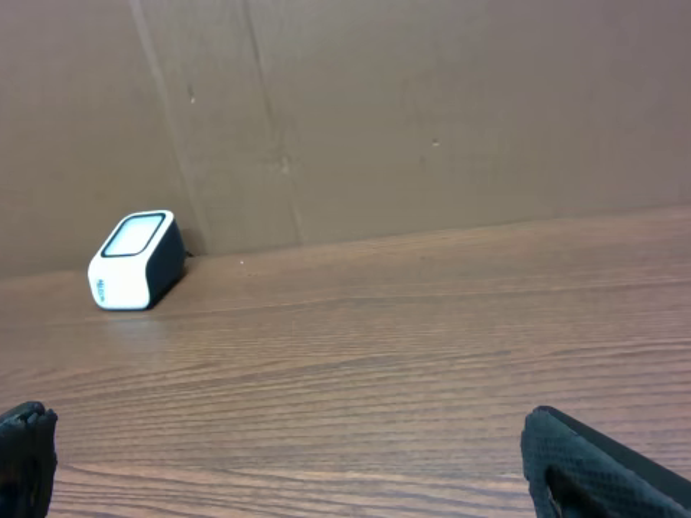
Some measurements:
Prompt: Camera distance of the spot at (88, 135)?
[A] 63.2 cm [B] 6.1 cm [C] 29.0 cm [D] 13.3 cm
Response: A

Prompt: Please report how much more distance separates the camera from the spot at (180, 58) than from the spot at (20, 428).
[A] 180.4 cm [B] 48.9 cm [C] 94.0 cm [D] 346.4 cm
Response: B

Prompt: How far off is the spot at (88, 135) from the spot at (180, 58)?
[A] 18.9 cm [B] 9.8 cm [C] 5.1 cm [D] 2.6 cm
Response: A

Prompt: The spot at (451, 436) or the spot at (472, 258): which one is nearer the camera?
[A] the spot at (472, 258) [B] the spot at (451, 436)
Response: B

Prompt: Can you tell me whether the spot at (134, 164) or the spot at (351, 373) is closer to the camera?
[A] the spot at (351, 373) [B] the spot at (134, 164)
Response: A

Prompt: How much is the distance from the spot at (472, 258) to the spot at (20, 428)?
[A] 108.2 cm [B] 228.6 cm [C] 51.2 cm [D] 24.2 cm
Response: C

